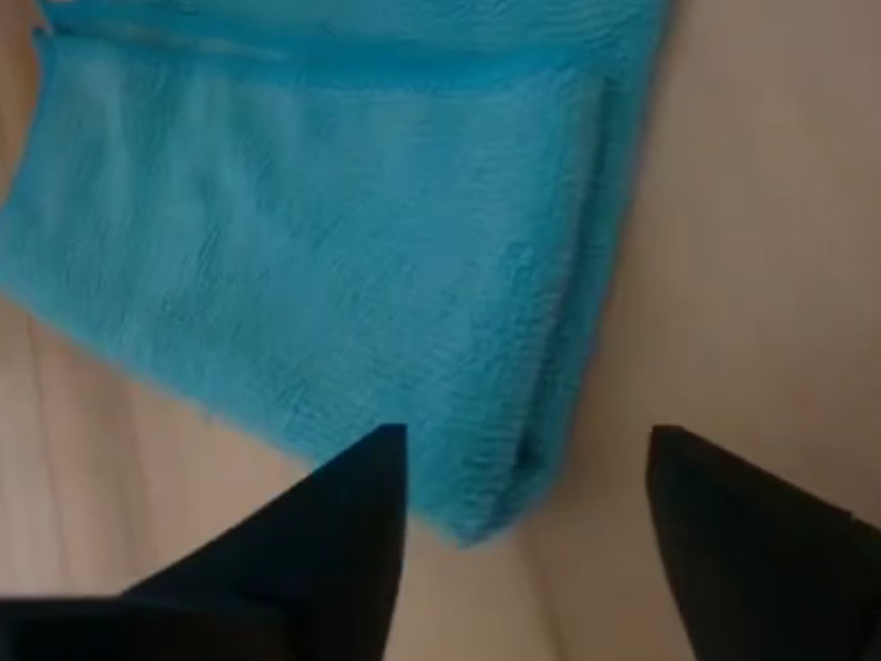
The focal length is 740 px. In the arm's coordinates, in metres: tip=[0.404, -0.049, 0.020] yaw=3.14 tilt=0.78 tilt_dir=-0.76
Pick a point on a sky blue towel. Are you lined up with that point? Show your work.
Sky blue towel: at (318, 207)
Where the gripper would land if it went straight down: (616, 465)
Offset right in the image ≈ -0.066 m
Offset up in the image ≈ 0.058 m
Image right, in the arm's axes = (cos(yaw), sin(yaw)) = (cos(3.14), sin(3.14)) = (-1.000, 0.002)
Image up, in the arm's axes = (-sin(yaw), cos(yaw)) = (-0.002, -1.000)
Move = offset right * image right + offset up * image up = -0.066 * (-1.000, 0.002) + 0.058 * (-0.002, -1.000) = (0.066, -0.058) m
Goal = tip + move = (0.404, -0.049) + (0.066, -0.058) = (0.470, -0.107) m
Distance to move = sqrt(0.066^2 + (-0.058)^2) = 0.088 m
Lined up (within 0.02 m)? 0.088 >= 0.02, so no
